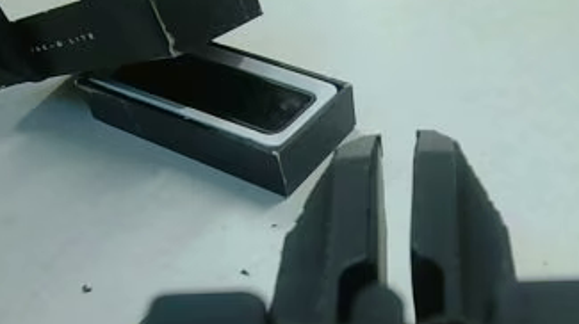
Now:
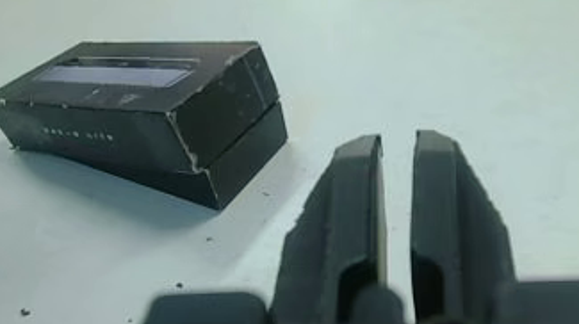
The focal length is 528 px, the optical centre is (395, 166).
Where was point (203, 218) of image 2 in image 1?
[270, 203]
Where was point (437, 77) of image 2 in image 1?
[512, 70]
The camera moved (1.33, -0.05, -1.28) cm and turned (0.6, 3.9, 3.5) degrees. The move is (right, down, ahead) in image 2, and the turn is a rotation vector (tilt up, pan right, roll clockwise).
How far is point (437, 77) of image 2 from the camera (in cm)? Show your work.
In image 1: (512, 70)
Lens distortion: small
Without the rotation = (512, 70) rotated by (-0.6, -3.9, -3.5) degrees = (469, 71)
Shift in x = 469 − 437 = 32 px
Pixels from centre = 469 − 395 = 74 px
Depth = (focal length × move right − pixels from centre × move ahead) / shift = (528 × 1.33 − 74 × (-1.28)) / 32 = (702.24 − (-94.72)) / 32 = 796.96 / 32 = 24.9 cm
